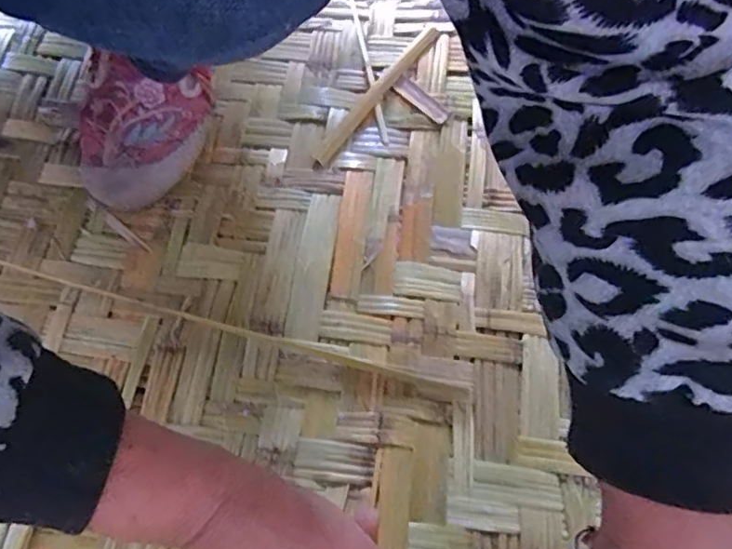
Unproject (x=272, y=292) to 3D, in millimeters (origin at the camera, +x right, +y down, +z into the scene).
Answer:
(-65, 12, 401)

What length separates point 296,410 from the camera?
1.212 feet

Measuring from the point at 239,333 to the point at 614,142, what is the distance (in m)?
0.254

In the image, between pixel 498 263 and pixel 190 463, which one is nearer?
pixel 190 463

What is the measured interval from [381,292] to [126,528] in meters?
0.221

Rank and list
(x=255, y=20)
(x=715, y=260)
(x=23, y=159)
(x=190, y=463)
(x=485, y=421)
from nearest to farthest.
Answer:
(x=255, y=20)
(x=715, y=260)
(x=190, y=463)
(x=485, y=421)
(x=23, y=159)

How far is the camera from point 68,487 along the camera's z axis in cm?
21.9

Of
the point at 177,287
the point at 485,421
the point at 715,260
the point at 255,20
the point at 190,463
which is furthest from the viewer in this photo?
the point at 177,287

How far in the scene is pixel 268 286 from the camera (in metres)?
0.403

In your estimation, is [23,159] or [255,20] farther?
[23,159]

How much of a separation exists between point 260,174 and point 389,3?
19.8 centimetres

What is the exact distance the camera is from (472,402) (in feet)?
1.223

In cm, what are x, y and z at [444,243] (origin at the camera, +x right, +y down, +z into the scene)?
(5.5, -2.2, 41.9)

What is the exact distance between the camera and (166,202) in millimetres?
443

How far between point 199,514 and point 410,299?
0.206m

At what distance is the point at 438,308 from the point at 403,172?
0.368 ft

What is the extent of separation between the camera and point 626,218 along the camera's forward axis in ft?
0.718

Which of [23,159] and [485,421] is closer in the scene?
[485,421]

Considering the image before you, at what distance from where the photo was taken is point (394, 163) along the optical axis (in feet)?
1.471

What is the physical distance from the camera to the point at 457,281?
0.406 metres

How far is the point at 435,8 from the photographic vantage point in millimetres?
505

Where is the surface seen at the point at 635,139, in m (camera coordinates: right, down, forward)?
(0.098, -0.049, 0.220)

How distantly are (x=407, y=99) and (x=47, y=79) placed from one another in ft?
1.008
